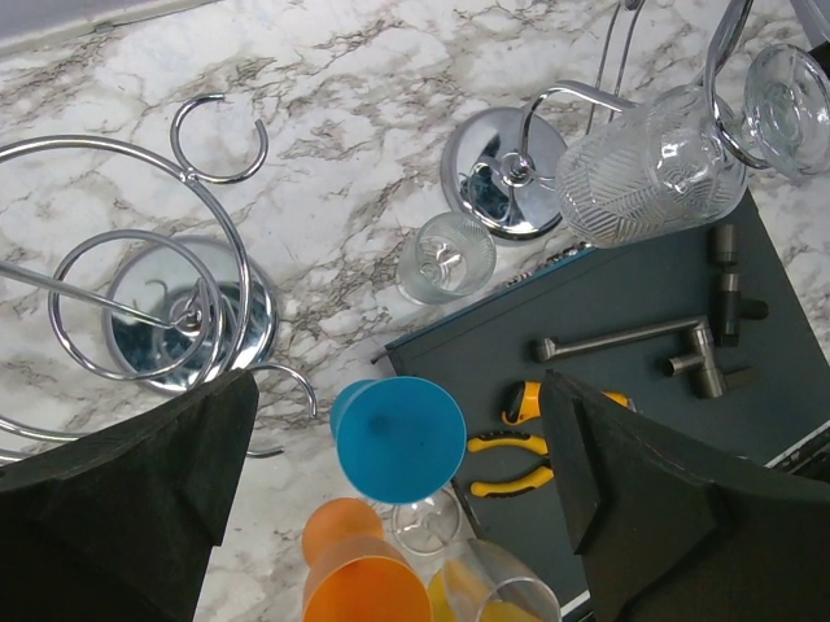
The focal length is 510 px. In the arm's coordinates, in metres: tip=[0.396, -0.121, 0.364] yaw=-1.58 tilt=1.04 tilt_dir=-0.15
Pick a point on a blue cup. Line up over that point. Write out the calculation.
Blue cup: at (398, 430)
Spot straight below the gripper: (323, 391)
Gap right in the image ≈ 0.045 m
Gap up in the image ≈ -0.029 m
Image right, in the arm's axes = (cos(yaw), sin(yaw)) = (cos(-1.58), sin(-1.58)) = (-0.009, -1.000)
Image up, in the arm's axes = (-sin(yaw), cos(yaw)) = (1.000, -0.009)
Move = gap right * image right + gap up * image up = 0.045 * (-0.009, -1.000) + (-0.029) * (1.000, -0.009) = (-0.029, -0.045) m
New position = tip + move = (0.396, -0.121) + (-0.029, -0.045) = (0.367, -0.166) m
Distance to move = sqrt((-0.029)^2 + (-0.045)^2) = 0.054 m
Lined up before moving (within 0.02 m)? 0.054 >= 0.02, so no
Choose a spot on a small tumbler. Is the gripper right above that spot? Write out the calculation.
Small tumbler: at (448, 262)
Spot straight below the gripper: (323, 391)
Gap right in the image ≈ 0.089 m
Gap up in the image ≈ 0.103 m
Image right, in the arm's axes = (cos(yaw), sin(yaw)) = (cos(-1.58), sin(-1.58)) = (-0.009, -1.000)
Image up, in the arm's axes = (-sin(yaw), cos(yaw)) = (1.000, -0.009)
Move = gap right * image right + gap up * image up = 0.089 * (-0.009, -1.000) + 0.103 * (1.000, -0.009) = (0.102, -0.090) m
New position = tip + move = (0.396, -0.121) + (0.102, -0.090) = (0.498, -0.211) m
Distance to move = sqrt(0.102^2 + (-0.090)^2) = 0.136 m
Lined up (within 0.02 m)? 0.136 >= 0.02, so no
